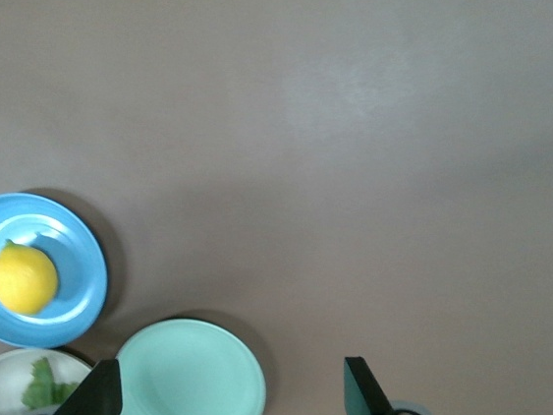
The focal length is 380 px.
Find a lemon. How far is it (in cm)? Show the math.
Location: (24, 276)
Edge pixels: (13, 311), (34, 248)
Apparent size = √((34 - 13)² + (311 - 248)²) = 66 px
Actual size ≈ 7.5 cm
Distance from the camera = focal length × actual size / apparent size = 380 × 7.5 / 66 = 43.2 cm
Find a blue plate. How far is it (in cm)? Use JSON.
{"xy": [26, 218], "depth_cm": 46.1}
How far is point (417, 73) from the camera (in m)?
0.42
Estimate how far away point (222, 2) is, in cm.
41.6
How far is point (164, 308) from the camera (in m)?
0.49
